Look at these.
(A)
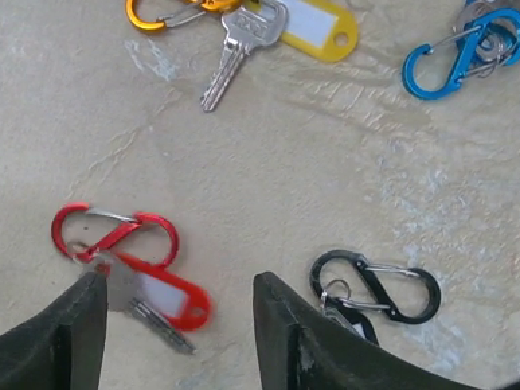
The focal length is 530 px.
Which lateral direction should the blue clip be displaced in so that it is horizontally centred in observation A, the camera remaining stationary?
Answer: left
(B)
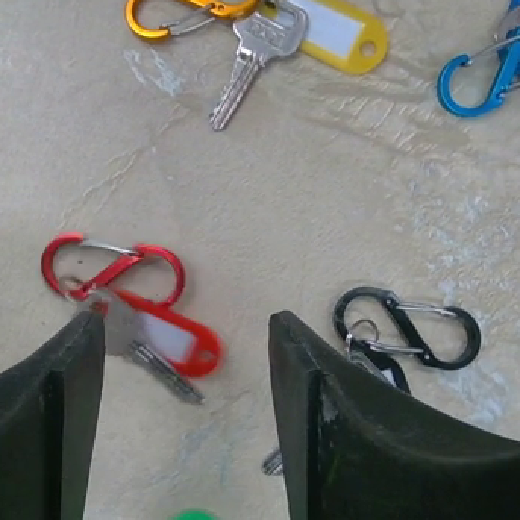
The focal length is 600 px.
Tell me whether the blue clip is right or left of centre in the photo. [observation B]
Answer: right
